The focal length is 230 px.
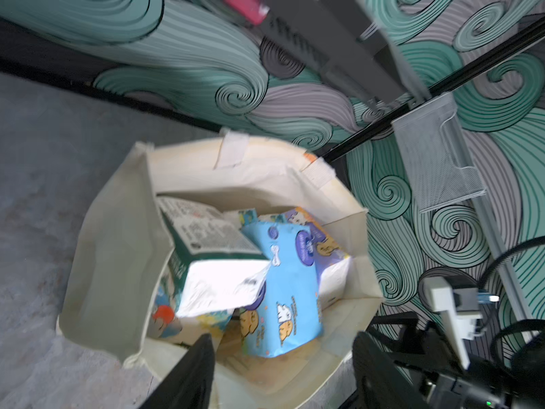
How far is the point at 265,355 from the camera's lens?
9.90 inches

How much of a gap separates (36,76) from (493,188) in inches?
40.25

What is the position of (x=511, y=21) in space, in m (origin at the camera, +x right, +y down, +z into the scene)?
(0.561, -0.402, 0.516)

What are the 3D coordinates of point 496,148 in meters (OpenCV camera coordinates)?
(0.603, -0.140, 0.588)

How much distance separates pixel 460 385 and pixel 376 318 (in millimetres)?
117

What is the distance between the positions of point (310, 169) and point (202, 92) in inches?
14.53

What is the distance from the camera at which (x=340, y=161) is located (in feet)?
3.009

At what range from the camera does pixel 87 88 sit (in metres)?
0.457

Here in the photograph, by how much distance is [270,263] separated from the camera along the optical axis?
276mm

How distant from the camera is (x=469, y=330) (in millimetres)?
258

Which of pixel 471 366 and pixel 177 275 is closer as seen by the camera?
pixel 177 275

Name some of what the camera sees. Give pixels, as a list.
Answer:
- canvas bag [110,247]

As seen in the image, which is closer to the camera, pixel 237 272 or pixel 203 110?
pixel 237 272

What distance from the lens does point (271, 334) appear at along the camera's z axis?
0.841 ft

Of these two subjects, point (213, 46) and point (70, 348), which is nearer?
point (70, 348)

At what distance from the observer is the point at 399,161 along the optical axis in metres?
0.762

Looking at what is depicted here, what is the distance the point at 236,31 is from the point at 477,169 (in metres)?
0.637

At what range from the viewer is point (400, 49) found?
541mm
